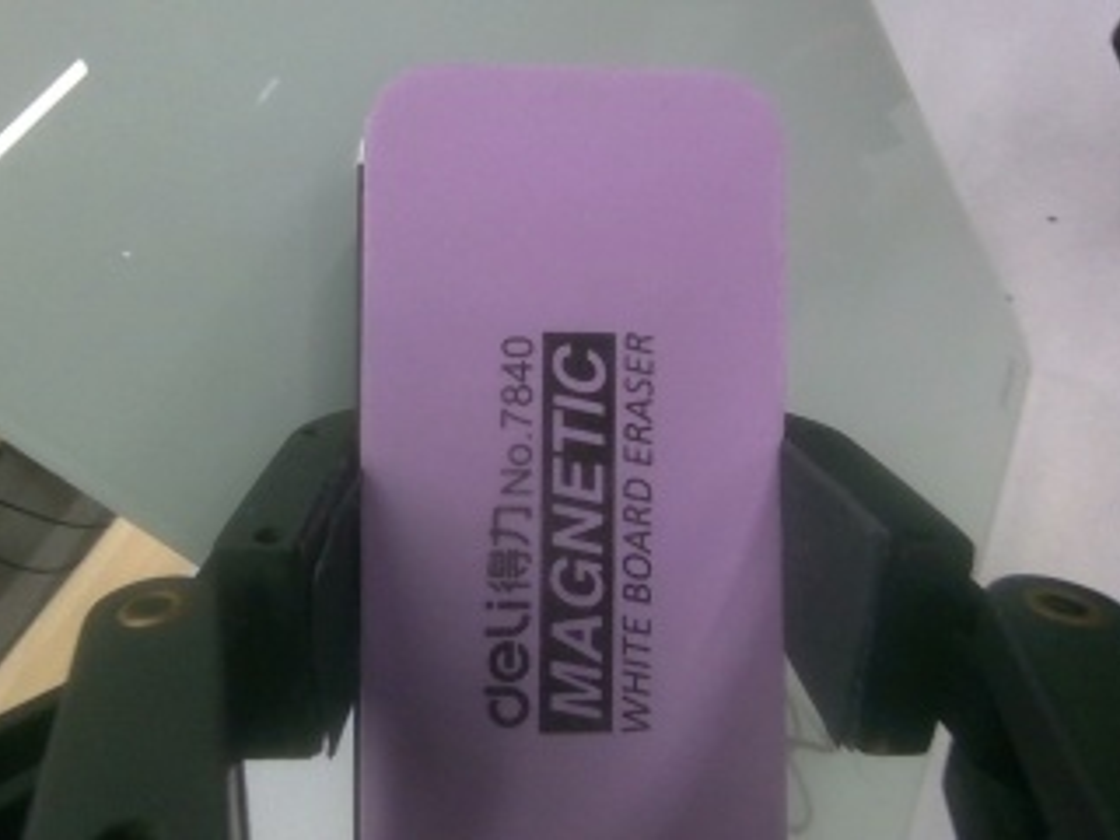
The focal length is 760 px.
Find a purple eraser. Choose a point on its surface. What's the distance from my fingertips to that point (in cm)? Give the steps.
Where the fingertips would meet: at (551, 470), depth ~ 11.4 cm
Purple eraser: at (575, 208), depth ~ 8.7 cm
Forward = object depth - fingertip depth = 8.7 - 11.4 = -2.7 cm
Right of the fingertips ~ 0.1 cm
Down from the fingertips ~ -3.2 cm
Straight-line distance = sqrt(forward**2 + right**2 + down**2) = sqrt((-2.7)**2 + 0.1**2 + (-3.2)**2) = 4.2 cm
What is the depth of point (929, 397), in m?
0.221
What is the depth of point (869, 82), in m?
0.207
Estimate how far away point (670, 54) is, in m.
0.164
